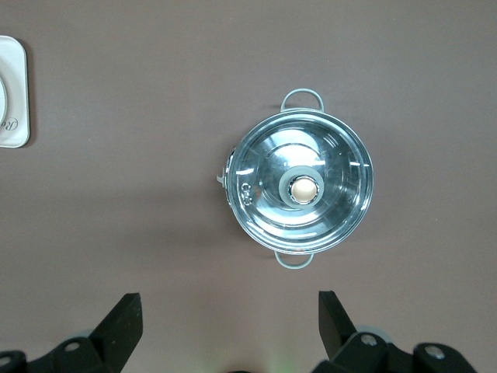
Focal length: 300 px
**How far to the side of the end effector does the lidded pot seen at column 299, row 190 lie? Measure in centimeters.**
Right by 8.6 centimetres

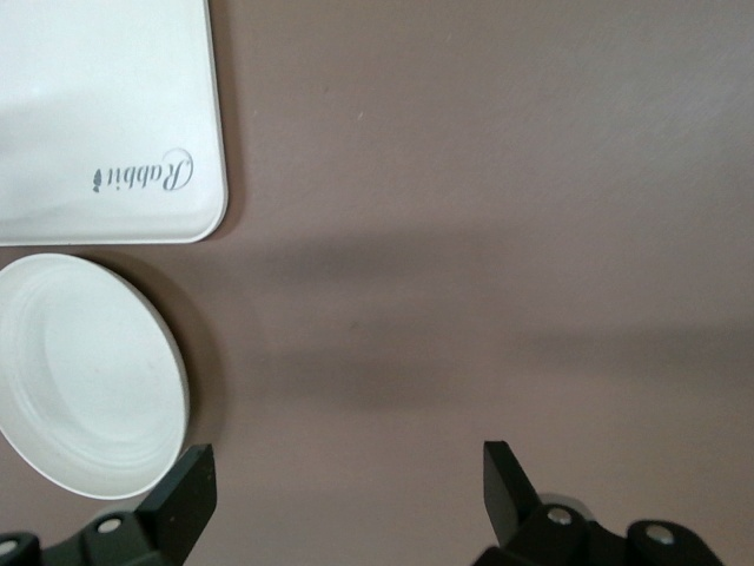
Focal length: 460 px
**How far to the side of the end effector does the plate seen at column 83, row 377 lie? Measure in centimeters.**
Left by 22.6 centimetres

